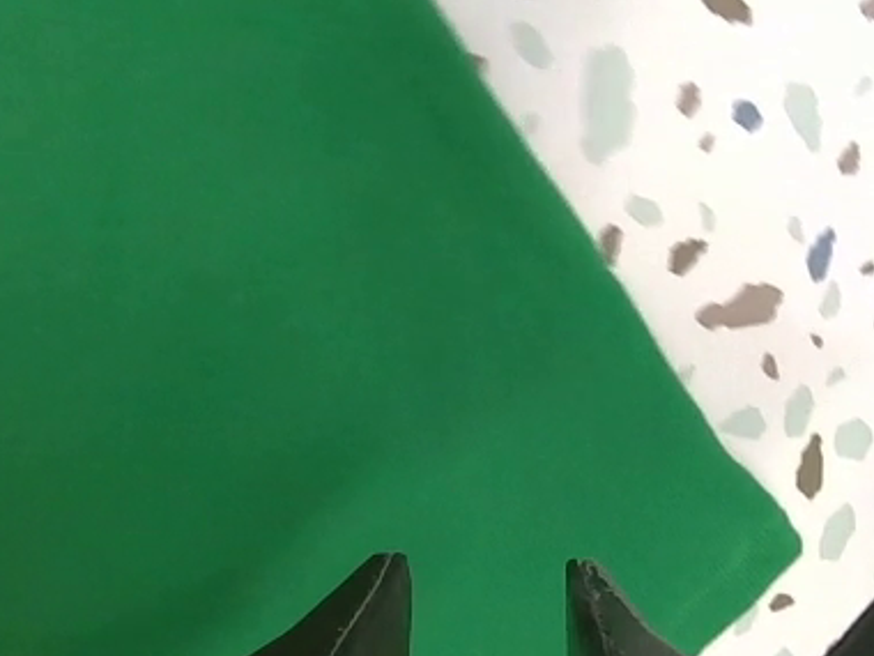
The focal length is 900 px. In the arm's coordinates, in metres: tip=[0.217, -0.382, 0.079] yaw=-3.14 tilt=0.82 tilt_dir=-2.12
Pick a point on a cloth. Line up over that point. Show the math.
Cloth: at (194, 302)
Going straight down, the gripper lands at: (359, 493)
Offset right in the picture ≈ -0.034 m
Offset up in the picture ≈ 0.042 m
Picture right, in the arm's axes = (cos(yaw), sin(yaw)) = (cos(-3.14), sin(-3.14)) = (-1.000, -0.002)
Picture up, in the arm's axes = (-sin(yaw), cos(yaw)) = (0.002, -1.000)
Move = offset right × picture right + offset up × picture up = -0.034 × (-1.000, -0.002) + 0.042 × (0.002, -1.000) = (0.034, -0.042) m
Goal = tip + move = (0.217, -0.382) + (0.034, -0.042) = (0.251, -0.424) m
Distance to move = √(0.034² + (-0.042)²) = 0.054 m
Lined up before the move (within 0.02 m)? 0.054 ≥ 0.02, so no
